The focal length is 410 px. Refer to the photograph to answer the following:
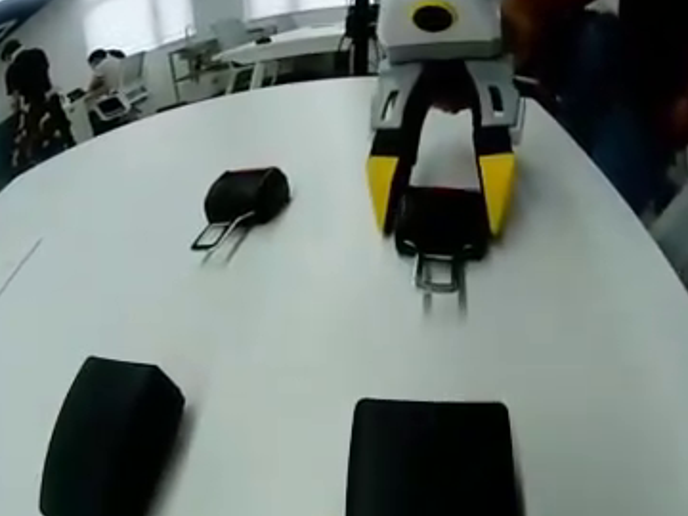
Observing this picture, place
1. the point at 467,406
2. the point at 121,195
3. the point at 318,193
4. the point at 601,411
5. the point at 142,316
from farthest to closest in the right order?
the point at 121,195, the point at 318,193, the point at 142,316, the point at 601,411, the point at 467,406

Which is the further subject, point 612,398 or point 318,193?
point 318,193

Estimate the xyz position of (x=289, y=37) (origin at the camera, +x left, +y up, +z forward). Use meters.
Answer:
(0.319, 1.125, 1.821)

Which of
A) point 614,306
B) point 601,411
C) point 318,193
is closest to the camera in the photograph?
point 601,411

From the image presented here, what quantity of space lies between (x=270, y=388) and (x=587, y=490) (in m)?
0.133

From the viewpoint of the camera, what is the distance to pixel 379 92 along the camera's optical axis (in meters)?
0.264

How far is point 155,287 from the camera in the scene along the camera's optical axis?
0.238 m

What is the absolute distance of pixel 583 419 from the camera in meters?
0.129

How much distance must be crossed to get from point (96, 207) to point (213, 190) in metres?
0.212

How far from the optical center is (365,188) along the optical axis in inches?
11.72

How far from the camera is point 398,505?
8.9cm

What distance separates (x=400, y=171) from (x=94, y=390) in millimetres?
201

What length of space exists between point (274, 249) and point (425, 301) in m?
0.101

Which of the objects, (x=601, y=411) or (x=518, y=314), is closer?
(x=601, y=411)

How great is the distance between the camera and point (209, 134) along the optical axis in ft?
1.604

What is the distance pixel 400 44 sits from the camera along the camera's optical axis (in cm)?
24.1

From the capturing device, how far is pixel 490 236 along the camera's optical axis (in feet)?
0.766

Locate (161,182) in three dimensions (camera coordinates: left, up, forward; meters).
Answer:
(0.188, 0.087, 0.385)

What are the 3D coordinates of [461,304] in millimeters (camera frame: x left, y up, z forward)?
(-57, -22, 189)

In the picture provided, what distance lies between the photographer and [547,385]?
0.145 m

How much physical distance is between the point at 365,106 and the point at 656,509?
49.4 centimetres

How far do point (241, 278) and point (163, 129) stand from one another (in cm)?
49.6
